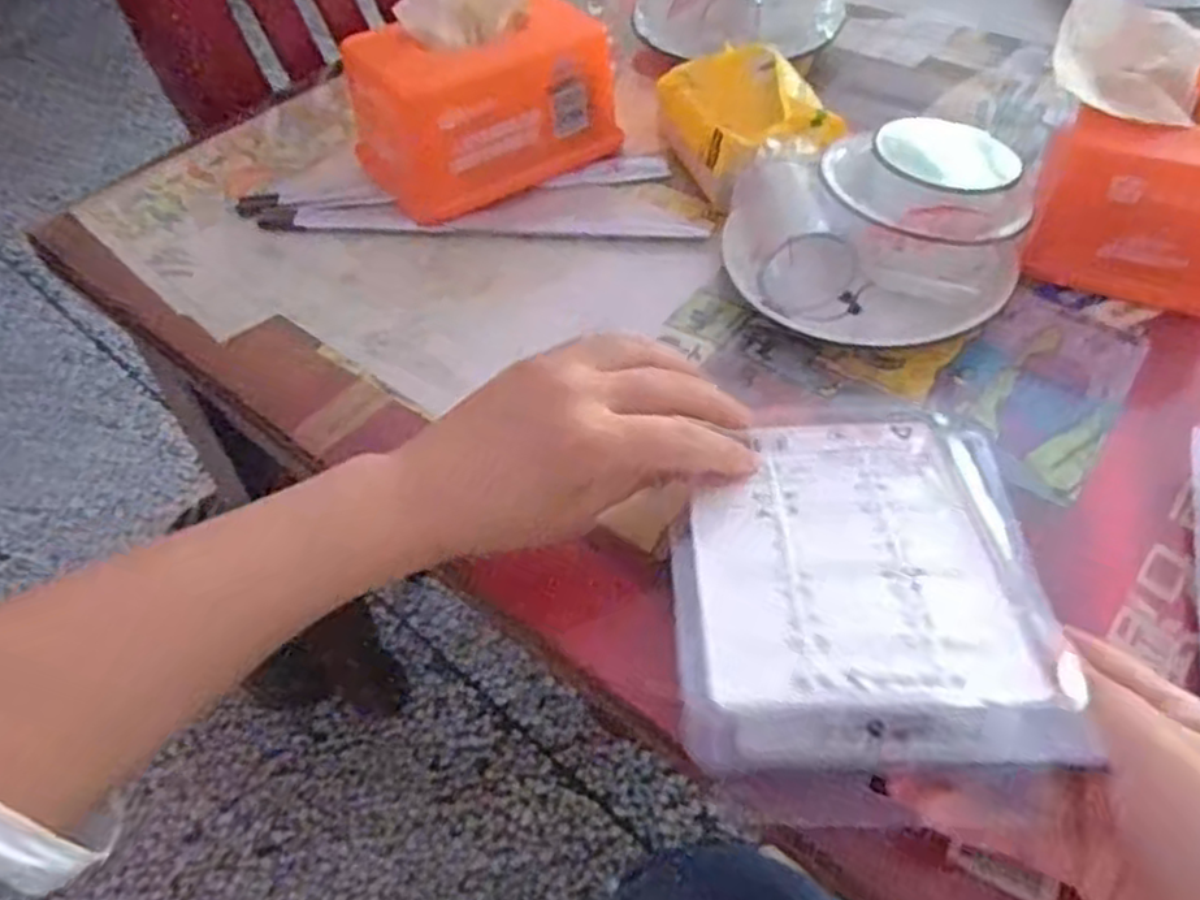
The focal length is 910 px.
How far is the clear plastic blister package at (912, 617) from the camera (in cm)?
36.0
